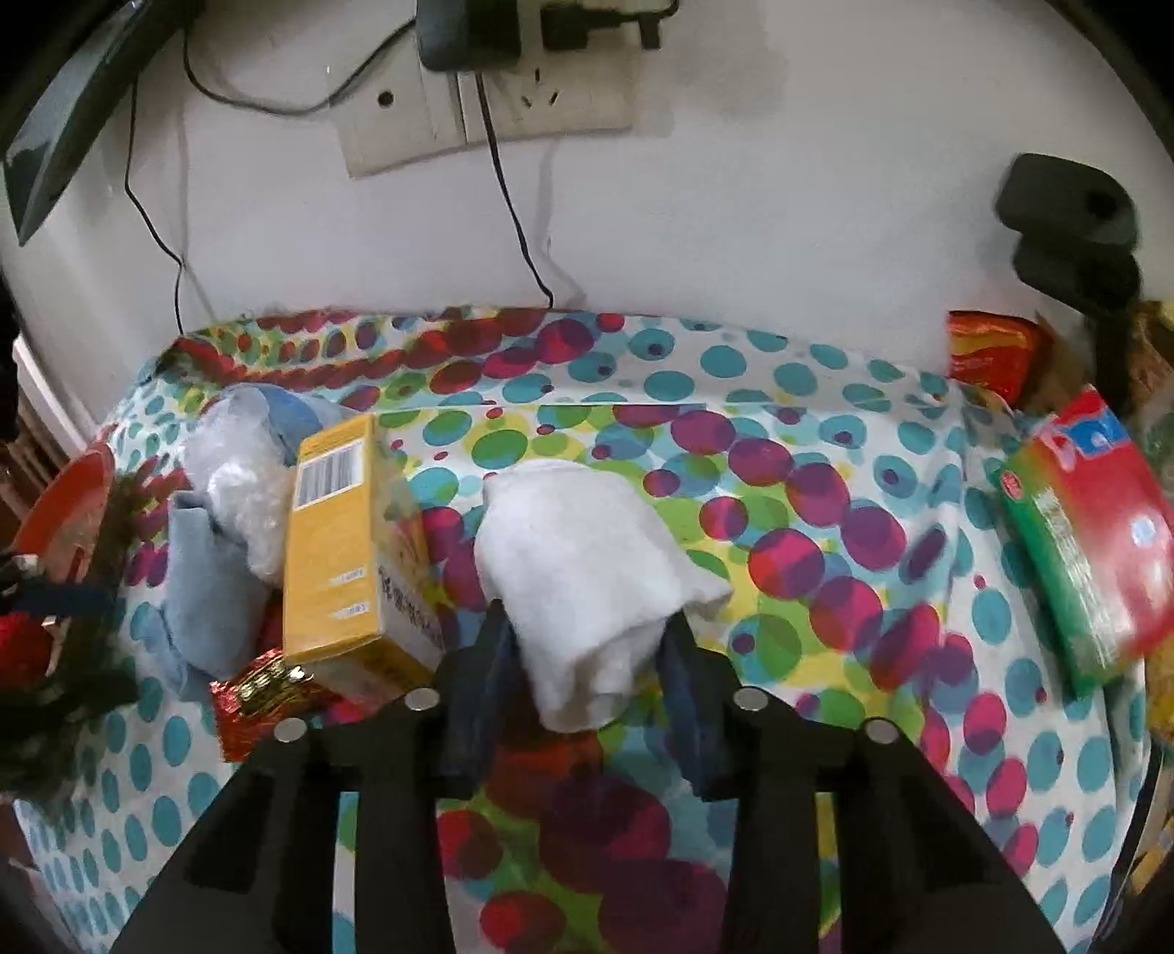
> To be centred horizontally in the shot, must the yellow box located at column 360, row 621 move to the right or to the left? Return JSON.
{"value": "right"}
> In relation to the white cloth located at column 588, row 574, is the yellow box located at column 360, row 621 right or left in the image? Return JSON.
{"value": "left"}
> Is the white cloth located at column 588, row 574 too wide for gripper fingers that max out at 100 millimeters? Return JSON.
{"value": false}
